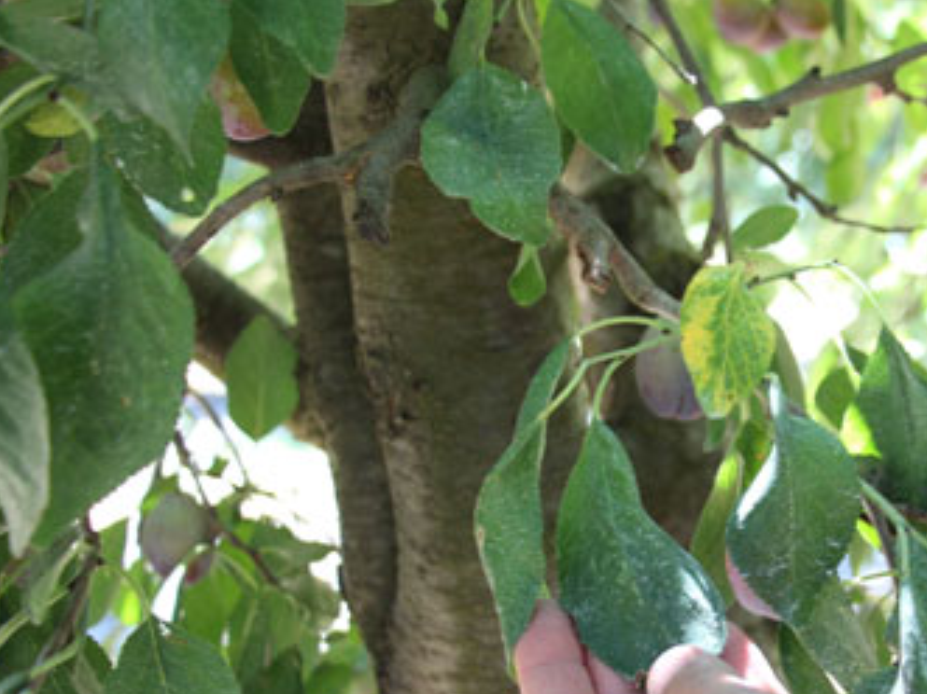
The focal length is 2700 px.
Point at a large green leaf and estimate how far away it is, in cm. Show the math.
Position in the image: (105, 351)
Opposite edges: (82, 513), (113, 174)
Size in pixels = √((113 - 82)² + (513 - 174)²) = 340 px
Physical size ≈ 8.8 cm
Depth = focal length × physical size / size in pixels = 2700 × 8.8 / 340 = 69.9 cm
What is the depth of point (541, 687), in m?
0.800
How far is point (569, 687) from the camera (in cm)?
80.1
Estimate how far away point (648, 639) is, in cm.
77.8
